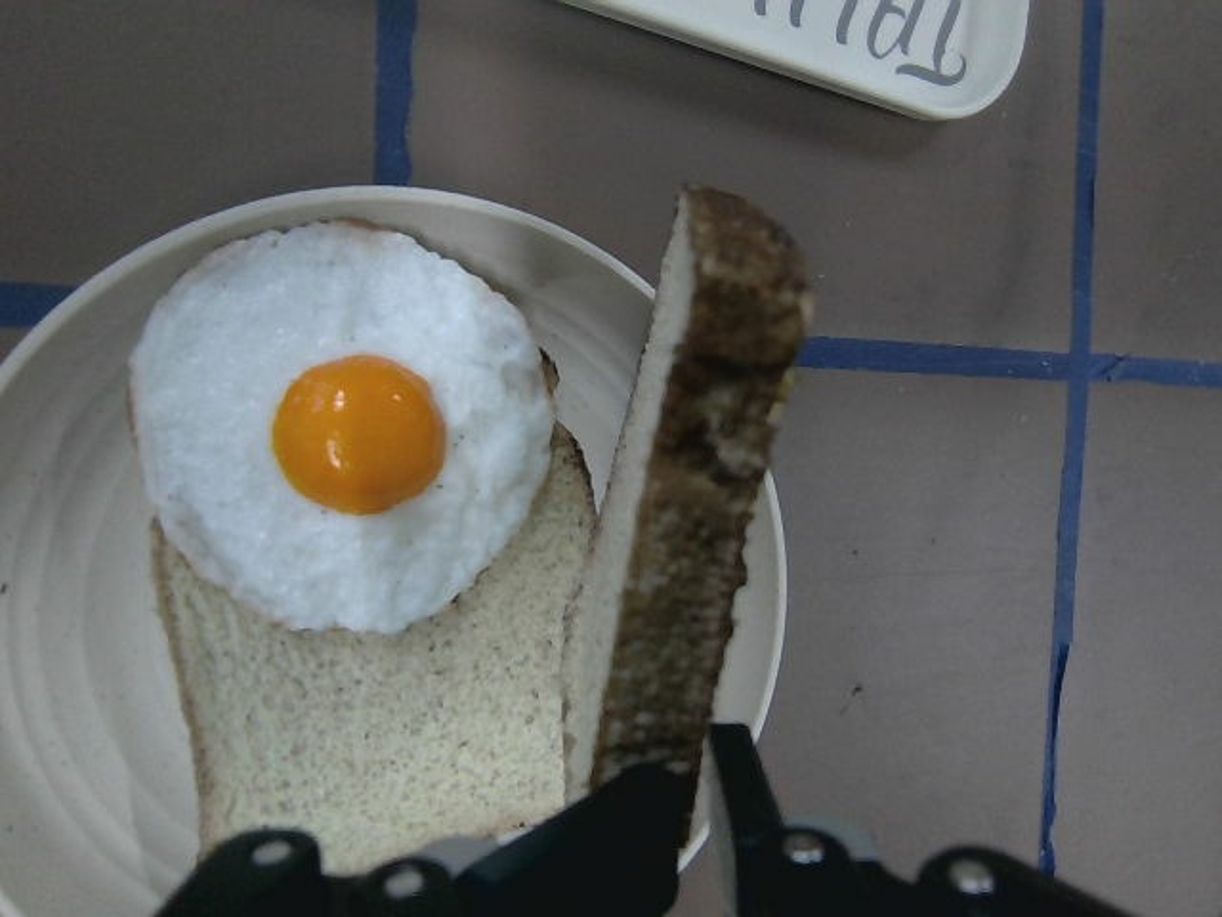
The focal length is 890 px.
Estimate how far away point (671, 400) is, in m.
0.120
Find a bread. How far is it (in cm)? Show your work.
Location: (652, 625)
Opposite edges: (614, 775), (752, 206)
Span in the image = sqrt((752 - 614)^2 + (775 - 206)^2) = 585 px
Actual span ≈ 9.0 cm
Depth = focal length * actual span / span in the image = 890 * 9.0 / 585 = 13.7 cm
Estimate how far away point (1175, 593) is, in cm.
34.8
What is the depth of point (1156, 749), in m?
0.349
